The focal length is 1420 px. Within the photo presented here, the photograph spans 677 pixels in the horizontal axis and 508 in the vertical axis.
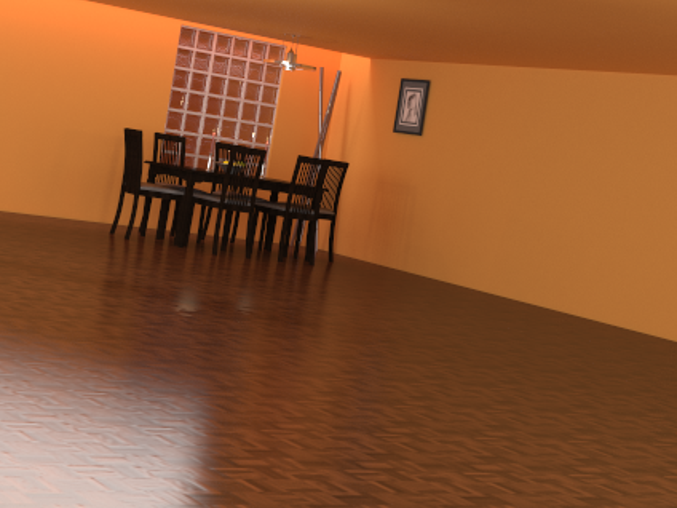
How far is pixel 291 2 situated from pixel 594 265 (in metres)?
3.02

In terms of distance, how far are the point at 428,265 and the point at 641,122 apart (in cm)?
231

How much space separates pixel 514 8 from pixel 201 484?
4351 mm

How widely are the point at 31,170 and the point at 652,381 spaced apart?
5.64 meters

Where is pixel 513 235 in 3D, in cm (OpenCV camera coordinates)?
(128, -15, 1072)

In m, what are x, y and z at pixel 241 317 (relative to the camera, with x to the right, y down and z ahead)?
(-0.47, 0.30, 6.86)

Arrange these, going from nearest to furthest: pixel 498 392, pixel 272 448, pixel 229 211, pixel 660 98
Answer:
pixel 272 448
pixel 498 392
pixel 660 98
pixel 229 211

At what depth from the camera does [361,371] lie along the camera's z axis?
5.78m

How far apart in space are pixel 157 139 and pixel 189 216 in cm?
91

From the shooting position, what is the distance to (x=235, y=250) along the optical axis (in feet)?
35.9

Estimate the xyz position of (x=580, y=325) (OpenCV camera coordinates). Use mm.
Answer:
(1554, 449, 9496)

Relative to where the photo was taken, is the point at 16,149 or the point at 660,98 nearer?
the point at 660,98

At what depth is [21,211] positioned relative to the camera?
1100cm

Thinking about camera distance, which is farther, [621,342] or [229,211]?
[229,211]

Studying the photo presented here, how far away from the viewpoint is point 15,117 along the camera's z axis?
10.8m

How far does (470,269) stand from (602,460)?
632 centimetres

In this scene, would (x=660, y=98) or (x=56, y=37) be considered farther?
(x=56, y=37)

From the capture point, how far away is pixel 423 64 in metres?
11.7

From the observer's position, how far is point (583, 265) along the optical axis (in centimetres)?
1015

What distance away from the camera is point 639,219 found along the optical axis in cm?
979

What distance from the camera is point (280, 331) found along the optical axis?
21.6 ft

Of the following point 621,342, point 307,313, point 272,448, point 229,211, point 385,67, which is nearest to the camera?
point 272,448

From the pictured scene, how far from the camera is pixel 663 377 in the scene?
24.1 ft
